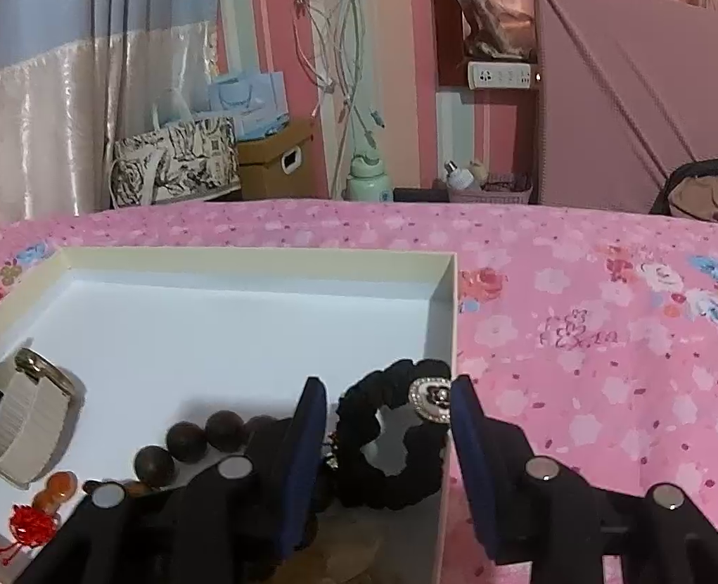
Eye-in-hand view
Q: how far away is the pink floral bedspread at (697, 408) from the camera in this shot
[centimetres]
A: Depth: 15.6 centimetres.
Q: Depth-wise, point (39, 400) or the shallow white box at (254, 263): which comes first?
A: Point (39, 400).
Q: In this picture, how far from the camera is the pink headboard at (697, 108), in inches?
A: The camera is 26.7 inches from the pink headboard at (697, 108).
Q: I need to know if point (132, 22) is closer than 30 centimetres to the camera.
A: No
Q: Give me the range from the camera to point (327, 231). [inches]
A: Estimated at 13.6 inches.
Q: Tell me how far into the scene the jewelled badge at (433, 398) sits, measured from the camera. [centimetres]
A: 15.3 centimetres, roughly.
